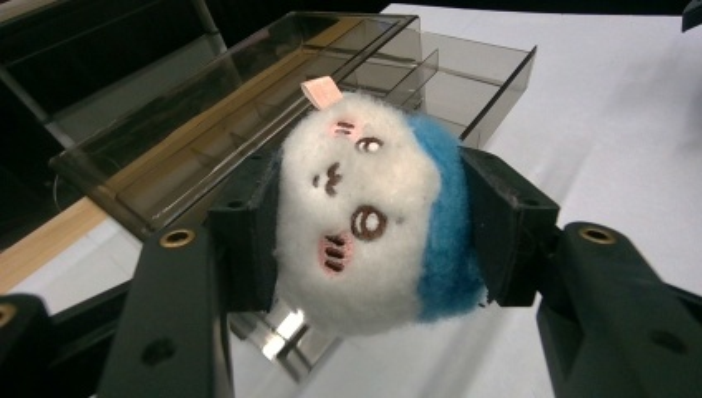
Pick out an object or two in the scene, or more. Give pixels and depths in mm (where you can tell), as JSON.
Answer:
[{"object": "small white plush toy", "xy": [365, 213], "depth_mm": 84}, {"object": "organizer box", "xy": [249, 125]}]

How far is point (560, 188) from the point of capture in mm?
259

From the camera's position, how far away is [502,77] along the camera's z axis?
240 millimetres

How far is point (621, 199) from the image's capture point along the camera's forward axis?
24.3 cm

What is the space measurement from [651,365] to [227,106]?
0.993 ft

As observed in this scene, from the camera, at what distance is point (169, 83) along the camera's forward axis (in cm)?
145.6

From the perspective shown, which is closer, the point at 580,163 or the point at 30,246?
the point at 580,163

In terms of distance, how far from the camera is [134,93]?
1375 millimetres

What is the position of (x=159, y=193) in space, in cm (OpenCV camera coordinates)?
(-14.0, -0.5, 26.2)

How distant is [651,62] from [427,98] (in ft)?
0.800

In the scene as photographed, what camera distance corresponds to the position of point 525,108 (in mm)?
328

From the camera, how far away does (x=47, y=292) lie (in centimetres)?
28.5

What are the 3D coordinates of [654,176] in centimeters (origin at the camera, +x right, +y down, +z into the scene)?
(21.4, -1.6, 25.1)

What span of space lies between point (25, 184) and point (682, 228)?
1626 millimetres

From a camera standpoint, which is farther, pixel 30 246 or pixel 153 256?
pixel 30 246

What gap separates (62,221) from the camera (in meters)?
0.373

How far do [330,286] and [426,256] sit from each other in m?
0.024

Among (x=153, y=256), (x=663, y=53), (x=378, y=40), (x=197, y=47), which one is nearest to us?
(x=153, y=256)
